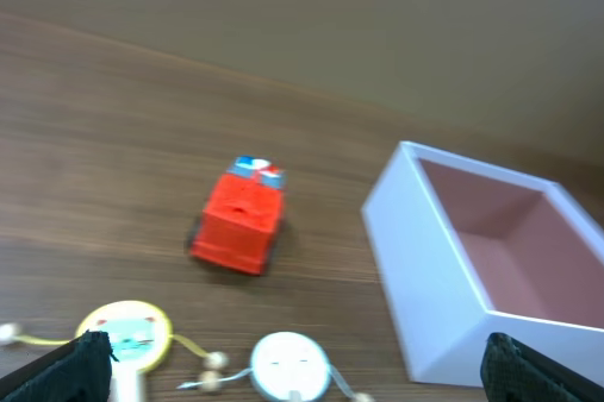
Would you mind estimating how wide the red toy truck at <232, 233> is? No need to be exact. approximately 2 inches
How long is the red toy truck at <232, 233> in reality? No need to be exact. approximately 3 inches
